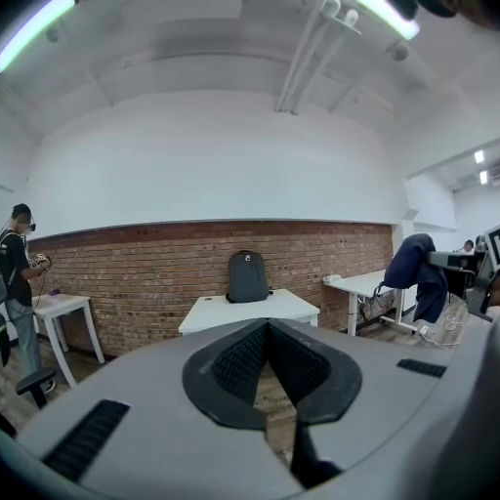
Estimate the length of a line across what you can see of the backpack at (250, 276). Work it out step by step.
Physical size ≈ 27.2 cm
Endpoints: (229, 276), (265, 276)
Size in pixels = 265 − 229 = 36 px
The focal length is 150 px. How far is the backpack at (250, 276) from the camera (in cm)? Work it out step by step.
Depth = focal length × physical size / size in pixels = 150 × 27.2 / 36 = 113.3 cm
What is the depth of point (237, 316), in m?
0.782
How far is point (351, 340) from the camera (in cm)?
6.8
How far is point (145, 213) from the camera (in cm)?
101.0
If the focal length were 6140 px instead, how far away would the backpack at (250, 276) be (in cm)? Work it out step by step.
Depth = focal length × physical size / size in pixels = 6140 × 27.2 / 36 = 4639.1 cm
